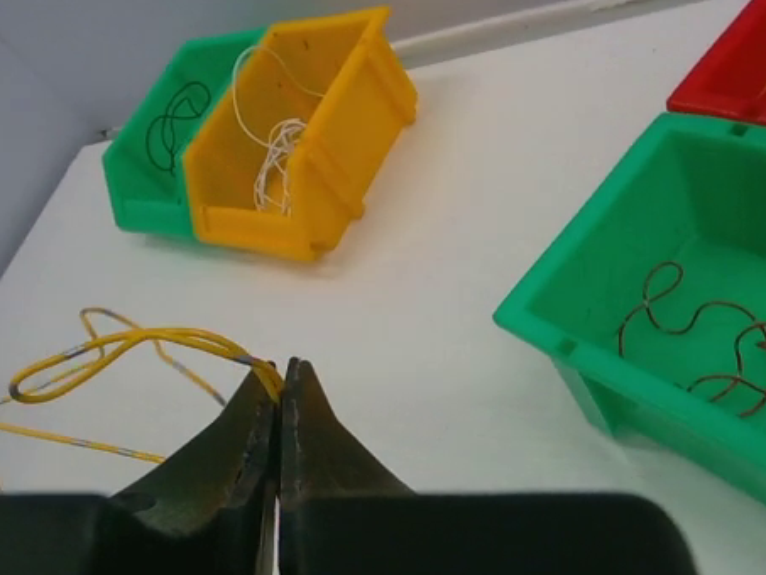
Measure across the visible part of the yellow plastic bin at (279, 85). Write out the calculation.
Physical size ≈ 18.9 cm
Edges: (238, 247), (367, 11)
Size in pixels = √((367 − 238)² + (247 − 11)²) = 269 px
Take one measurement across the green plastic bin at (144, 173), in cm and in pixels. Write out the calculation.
Physical size ≈ 18.3 cm
Edges: (136, 230), (203, 37)
Size in pixels = √((203 − 136)² + (230 − 37)²) = 204 px
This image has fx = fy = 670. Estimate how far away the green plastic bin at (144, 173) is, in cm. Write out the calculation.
Distance = focal length × physical size ÷ size in pixels = 670 × 18.3 ÷ 204 = 60.1 cm
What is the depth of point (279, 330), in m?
0.456
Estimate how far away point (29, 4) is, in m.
0.705
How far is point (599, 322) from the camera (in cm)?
30.4
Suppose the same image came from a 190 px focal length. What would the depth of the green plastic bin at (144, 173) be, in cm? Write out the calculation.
Distance = focal length × physical size ÷ size in pixels = 190 × 18.3 ÷ 204 = 17.0 cm
